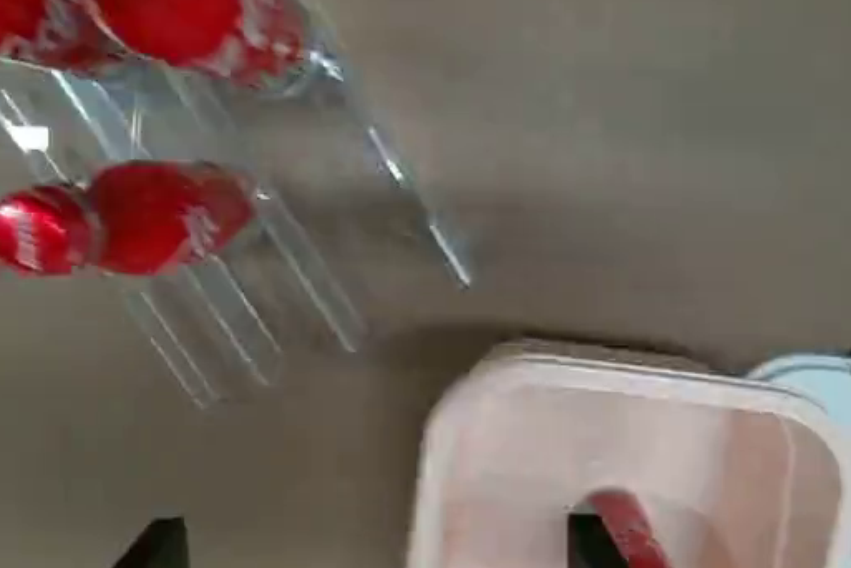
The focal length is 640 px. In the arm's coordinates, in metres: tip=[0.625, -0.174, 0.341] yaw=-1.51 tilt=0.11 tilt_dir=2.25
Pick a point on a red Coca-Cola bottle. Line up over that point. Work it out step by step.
Red Coca-Cola bottle: at (145, 218)
Where the gripper would land: (449, 287)
Gap right in the image ≈ -0.117 m
Gap up in the image ≈ 0.066 m
Image right, in the arm's axes = (cos(yaw), sin(yaw)) = (cos(-1.51), sin(-1.51)) = (0.061, -0.998)
Image up, in the arm's axes = (-sin(yaw), cos(yaw)) = (0.998, 0.061)
Move = gap right × image right + gap up × image up = -0.117 × (0.061, -0.998) + 0.066 × (0.998, 0.061) = (0.059, 0.121) m
Target = tip + move = (0.625, -0.174) + (0.059, 0.121) = (0.684, -0.053) m
Length of the move = √(0.059² + 0.121²) = 0.135 m
Lined up before the move (within 0.02 m)? 0.135 ≥ 0.02, so no
